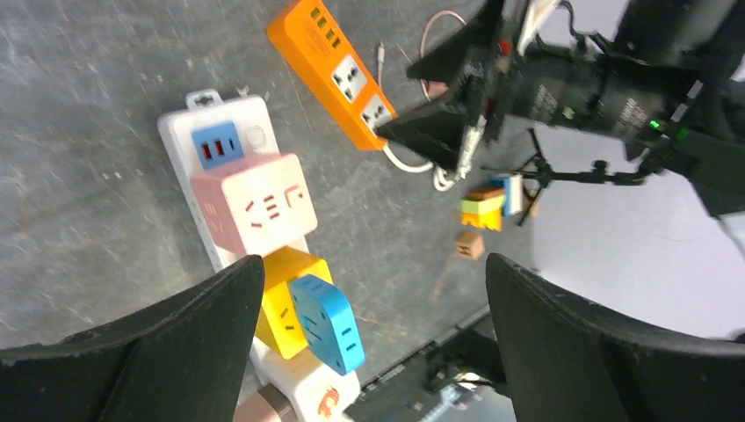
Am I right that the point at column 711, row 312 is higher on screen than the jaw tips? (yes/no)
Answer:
No.
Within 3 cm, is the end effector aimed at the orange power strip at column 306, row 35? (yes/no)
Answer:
No
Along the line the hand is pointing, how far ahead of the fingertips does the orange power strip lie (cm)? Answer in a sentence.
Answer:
Depth-wise, along the approach, the orange power strip lies in front of the fingers by 24.6 cm.
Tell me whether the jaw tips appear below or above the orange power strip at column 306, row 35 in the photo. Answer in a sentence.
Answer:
In the photo, the jaw tips are below the orange power strip at column 306, row 35.
